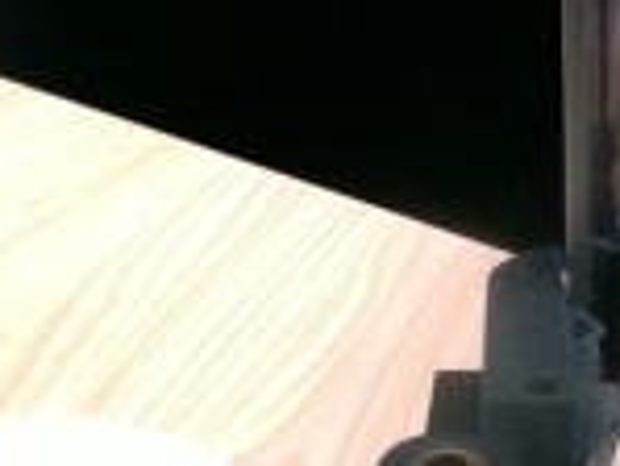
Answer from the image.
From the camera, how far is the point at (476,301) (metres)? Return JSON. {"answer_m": 0.46}
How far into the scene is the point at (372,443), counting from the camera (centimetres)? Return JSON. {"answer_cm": 37}
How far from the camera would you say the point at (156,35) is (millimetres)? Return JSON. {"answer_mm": 1035}
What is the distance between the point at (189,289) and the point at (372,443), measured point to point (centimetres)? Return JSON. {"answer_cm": 12}
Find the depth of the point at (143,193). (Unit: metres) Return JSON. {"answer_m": 0.51}
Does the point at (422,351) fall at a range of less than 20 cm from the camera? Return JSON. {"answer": false}
